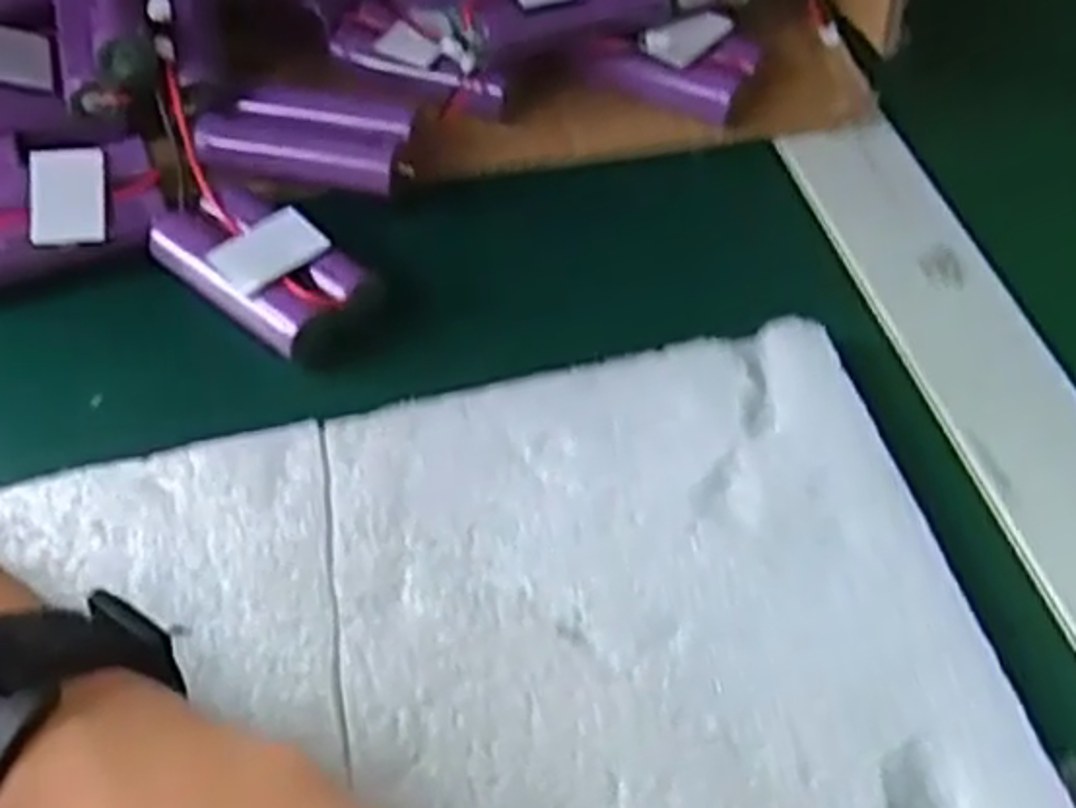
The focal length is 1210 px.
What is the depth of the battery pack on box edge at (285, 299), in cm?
35.6
